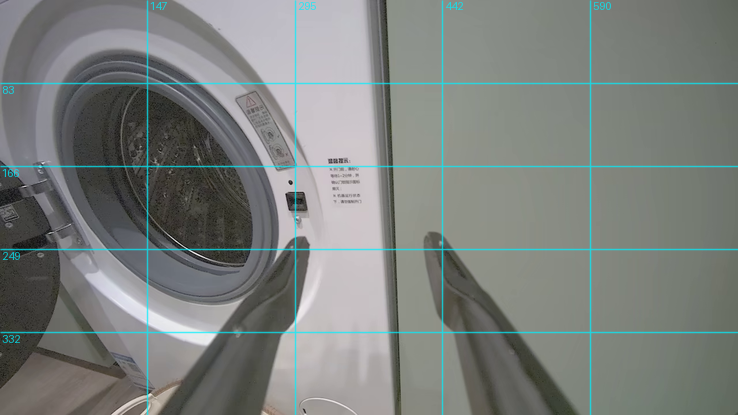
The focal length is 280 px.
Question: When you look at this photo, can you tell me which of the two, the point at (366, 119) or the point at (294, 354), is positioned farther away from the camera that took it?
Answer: My answer is the point at (294, 354).

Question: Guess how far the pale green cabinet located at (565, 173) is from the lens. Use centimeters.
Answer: Approximately 22 cm.

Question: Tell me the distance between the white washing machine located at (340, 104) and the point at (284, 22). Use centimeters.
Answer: ~8 cm

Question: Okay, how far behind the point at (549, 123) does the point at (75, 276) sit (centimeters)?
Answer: Roughly 24 cm farther from the camera.

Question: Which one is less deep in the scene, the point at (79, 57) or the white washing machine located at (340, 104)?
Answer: The white washing machine located at (340, 104), by the look of it.

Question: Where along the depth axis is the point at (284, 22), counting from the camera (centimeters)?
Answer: About 22 cm.

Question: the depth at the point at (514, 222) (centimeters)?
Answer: That's 25 cm.

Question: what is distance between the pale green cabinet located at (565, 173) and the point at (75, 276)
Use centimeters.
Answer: It comes to 70 cm.

